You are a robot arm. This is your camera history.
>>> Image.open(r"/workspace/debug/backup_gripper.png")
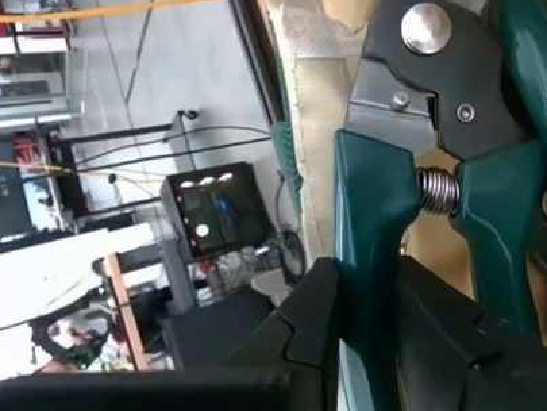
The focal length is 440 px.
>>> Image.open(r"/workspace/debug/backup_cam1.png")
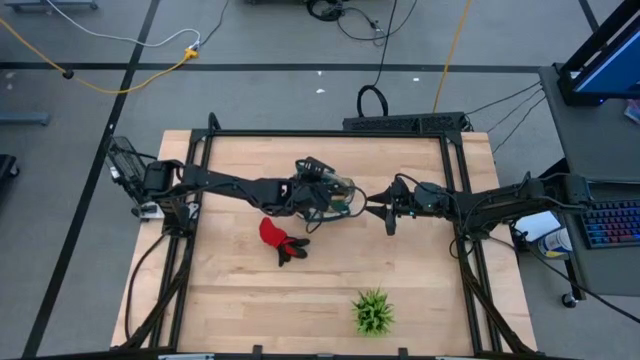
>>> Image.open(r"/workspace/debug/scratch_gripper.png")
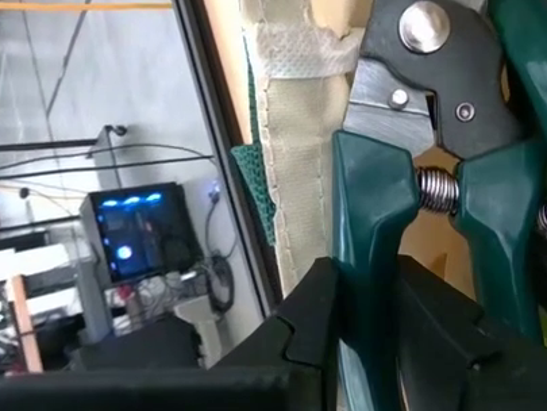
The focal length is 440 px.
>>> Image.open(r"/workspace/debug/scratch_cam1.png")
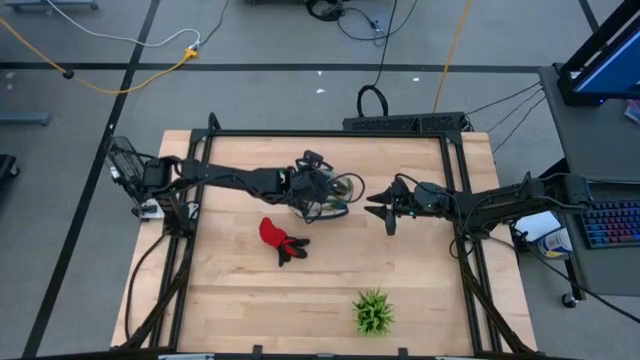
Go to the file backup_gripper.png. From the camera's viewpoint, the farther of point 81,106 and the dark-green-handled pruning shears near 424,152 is point 81,106.
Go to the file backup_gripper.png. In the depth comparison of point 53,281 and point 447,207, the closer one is point 447,207.
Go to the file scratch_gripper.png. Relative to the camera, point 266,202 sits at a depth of 0.13 metres.
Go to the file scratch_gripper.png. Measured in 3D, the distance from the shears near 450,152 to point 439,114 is 0.01 metres.
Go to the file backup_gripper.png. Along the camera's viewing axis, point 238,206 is 2.47 metres out.
